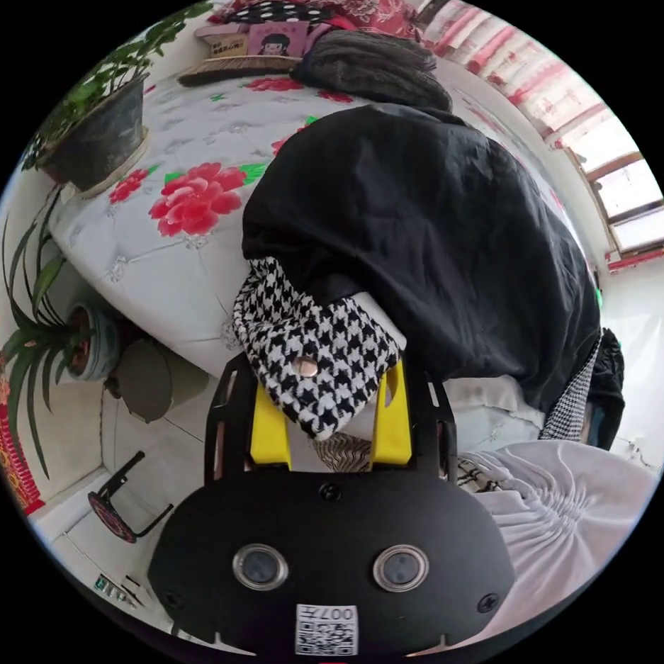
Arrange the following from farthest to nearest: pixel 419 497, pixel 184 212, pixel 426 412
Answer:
pixel 184 212 > pixel 426 412 > pixel 419 497

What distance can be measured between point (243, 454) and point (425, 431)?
6.9 centimetres

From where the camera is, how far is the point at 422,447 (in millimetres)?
61

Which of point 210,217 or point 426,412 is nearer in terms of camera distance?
point 426,412

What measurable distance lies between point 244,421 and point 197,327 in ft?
0.440

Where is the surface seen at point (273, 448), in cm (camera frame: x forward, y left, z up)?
(6.2, 2.1, -4.1)

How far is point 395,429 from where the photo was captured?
68mm

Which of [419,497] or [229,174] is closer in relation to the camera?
[419,497]

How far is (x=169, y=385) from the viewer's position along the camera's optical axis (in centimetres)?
49.7

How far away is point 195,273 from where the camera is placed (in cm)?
16.1

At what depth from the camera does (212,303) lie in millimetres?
162

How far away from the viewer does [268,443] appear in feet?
0.208

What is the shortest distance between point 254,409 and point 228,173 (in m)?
0.266

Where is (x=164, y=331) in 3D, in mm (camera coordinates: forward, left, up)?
(159, 170, 2)

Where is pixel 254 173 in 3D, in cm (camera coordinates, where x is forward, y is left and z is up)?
(18.6, 9.5, 19.1)

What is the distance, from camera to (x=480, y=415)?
8.33 inches

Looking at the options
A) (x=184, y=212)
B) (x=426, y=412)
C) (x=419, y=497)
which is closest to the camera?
(x=419, y=497)

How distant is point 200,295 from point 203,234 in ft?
0.216

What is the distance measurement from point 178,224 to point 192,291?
3.41 inches

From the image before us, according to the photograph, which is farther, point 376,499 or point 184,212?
point 184,212

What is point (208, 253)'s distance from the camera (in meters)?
0.165

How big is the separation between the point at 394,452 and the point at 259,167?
299 mm

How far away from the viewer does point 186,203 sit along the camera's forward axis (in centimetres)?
16.5
